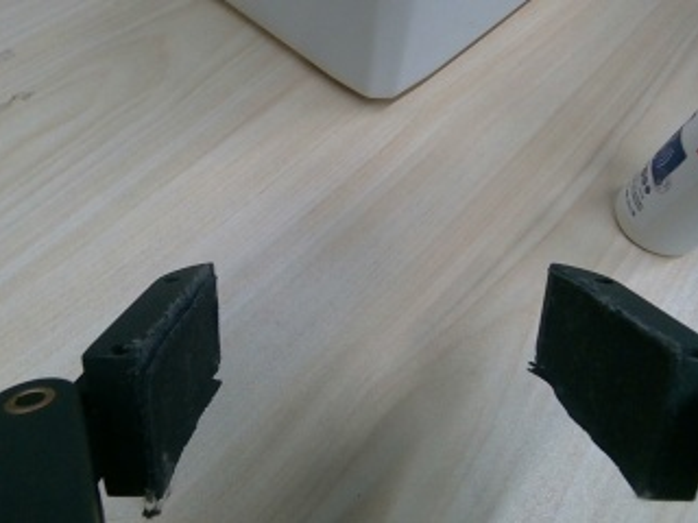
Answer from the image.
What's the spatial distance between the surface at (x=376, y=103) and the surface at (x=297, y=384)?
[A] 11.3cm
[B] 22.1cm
[A] 11.3cm
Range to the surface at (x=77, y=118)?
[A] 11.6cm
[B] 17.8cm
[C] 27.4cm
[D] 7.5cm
[B] 17.8cm
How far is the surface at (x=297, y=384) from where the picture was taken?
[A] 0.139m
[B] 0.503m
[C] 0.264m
[A] 0.139m
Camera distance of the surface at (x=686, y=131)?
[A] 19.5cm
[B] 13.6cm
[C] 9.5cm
[B] 13.6cm
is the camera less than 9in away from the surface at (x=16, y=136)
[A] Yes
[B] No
[A] Yes
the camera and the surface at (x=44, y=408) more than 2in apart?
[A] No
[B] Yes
[B] Yes
